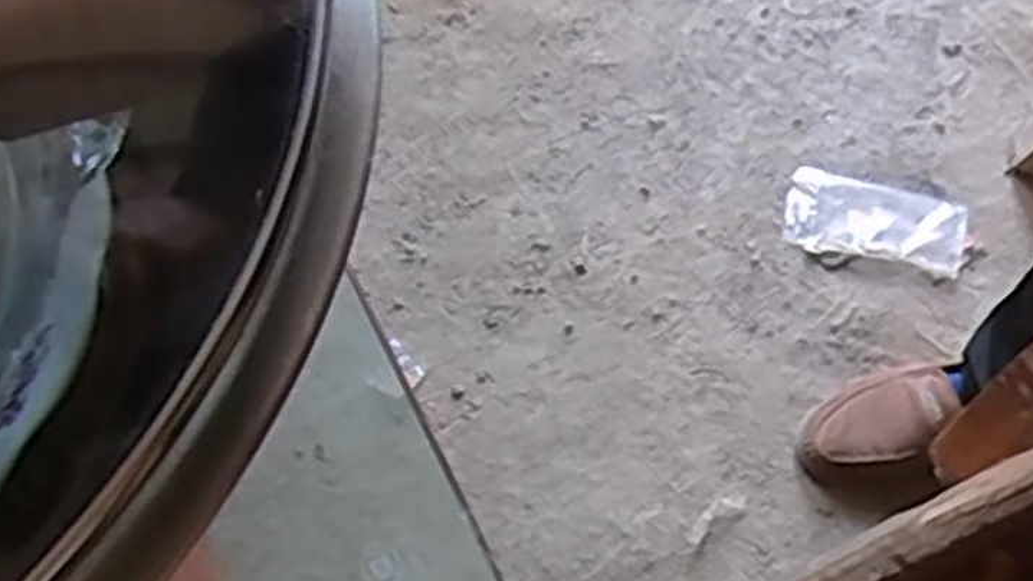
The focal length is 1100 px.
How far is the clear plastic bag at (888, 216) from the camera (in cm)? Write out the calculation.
Edges: (784, 201), (970, 246)
Actual size ~ 20.3 cm
Size in the image = sqrt((970 - 784)**2 + (246 - 201)**2) = 191 px
Distance from the camera = focal length * actual size / size in the image = 1100 * 20.3 / 191 = 116.9 cm
